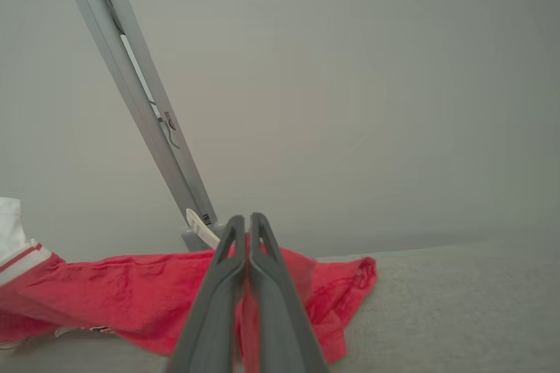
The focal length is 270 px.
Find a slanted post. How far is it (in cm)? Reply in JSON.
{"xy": [141, 108], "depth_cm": 46.4}
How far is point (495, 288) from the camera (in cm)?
19.6
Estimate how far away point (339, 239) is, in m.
0.55
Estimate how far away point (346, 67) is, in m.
0.38
